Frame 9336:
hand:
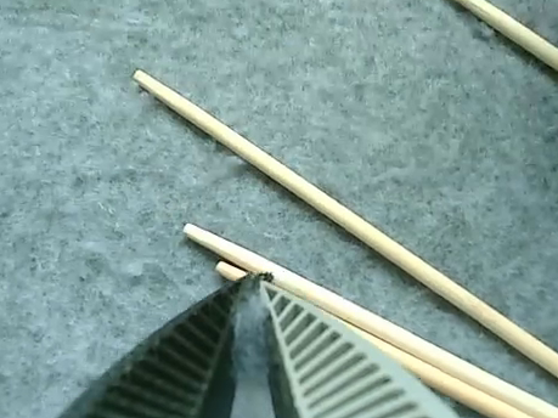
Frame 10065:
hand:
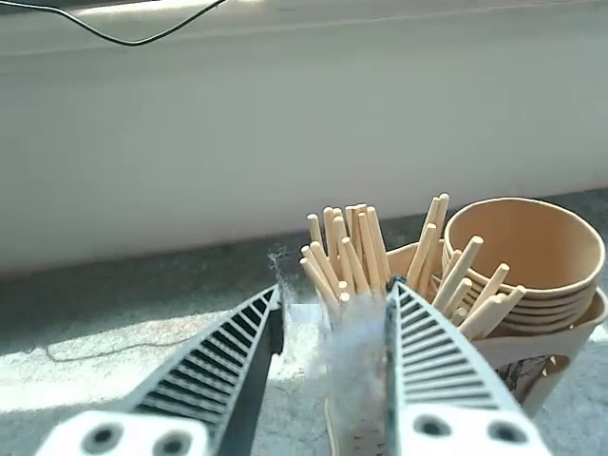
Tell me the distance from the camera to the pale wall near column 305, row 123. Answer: 44.2 centimeters
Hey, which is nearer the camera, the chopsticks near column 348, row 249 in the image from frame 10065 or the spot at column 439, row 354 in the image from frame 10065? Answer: the spot at column 439, row 354 in the image from frame 10065
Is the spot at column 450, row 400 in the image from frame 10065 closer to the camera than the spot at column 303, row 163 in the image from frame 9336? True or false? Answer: true
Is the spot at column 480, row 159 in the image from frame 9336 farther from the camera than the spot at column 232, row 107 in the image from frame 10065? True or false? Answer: false
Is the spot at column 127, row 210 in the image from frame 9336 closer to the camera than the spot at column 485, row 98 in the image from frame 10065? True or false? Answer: true
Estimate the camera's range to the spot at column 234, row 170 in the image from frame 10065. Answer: 46.5 centimeters
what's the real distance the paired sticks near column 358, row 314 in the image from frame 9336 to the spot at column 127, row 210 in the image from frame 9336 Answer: 8.3 centimeters
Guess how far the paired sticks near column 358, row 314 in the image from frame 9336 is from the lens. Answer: 16.5 centimeters
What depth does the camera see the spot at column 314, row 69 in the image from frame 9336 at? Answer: 19.1 centimeters
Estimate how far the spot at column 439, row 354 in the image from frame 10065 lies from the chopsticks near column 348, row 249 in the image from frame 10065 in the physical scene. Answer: 13.6 centimeters
